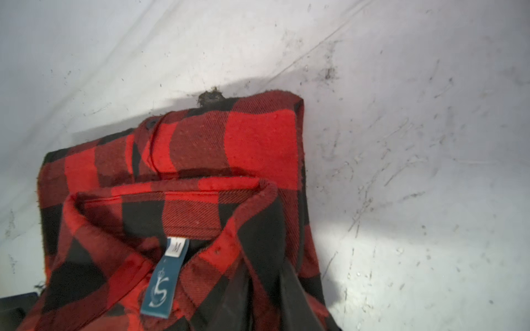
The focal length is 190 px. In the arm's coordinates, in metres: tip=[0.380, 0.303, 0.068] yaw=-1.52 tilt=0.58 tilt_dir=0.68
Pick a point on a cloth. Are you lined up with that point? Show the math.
Cloth: at (201, 176)
Where the gripper would land: (282, 233)
Gap right in the picture ≈ -0.047 m
Gap up in the picture ≈ 0.040 m
Picture right, in the arm's axes = (cos(yaw), sin(yaw)) = (cos(-1.52), sin(-1.52)) = (0.051, -0.999)
Picture up, in the arm's axes = (-sin(yaw), cos(yaw)) = (0.999, 0.051)
Move = gap right × picture right + gap up × picture up = -0.047 × (0.051, -0.999) + 0.040 × (0.999, 0.051) = (0.038, 0.049) m
New position = tip + move = (0.380, 0.303) + (0.038, 0.049) = (0.418, 0.352) m
Distance to move = √(0.038² + 0.049²) = 0.062 m
Lined up (within 0.02 m)? 0.062 ≥ 0.02, so no
